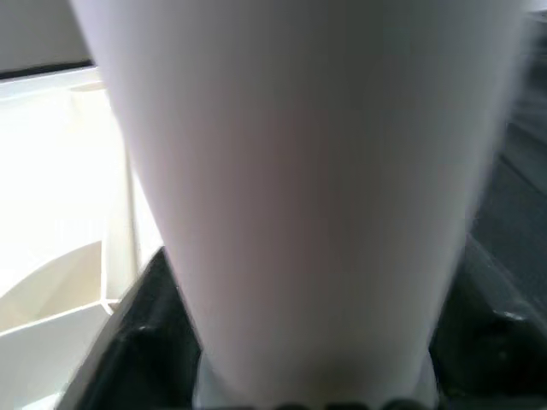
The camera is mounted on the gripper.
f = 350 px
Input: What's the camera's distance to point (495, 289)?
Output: Point (495, 289) sits about 62mm away.
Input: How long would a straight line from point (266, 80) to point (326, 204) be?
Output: The distance is about 18mm.
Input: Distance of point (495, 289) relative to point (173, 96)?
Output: ~63mm
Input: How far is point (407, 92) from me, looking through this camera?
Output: Maybe 41mm.
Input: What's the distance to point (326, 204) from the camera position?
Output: 48mm from the camera.
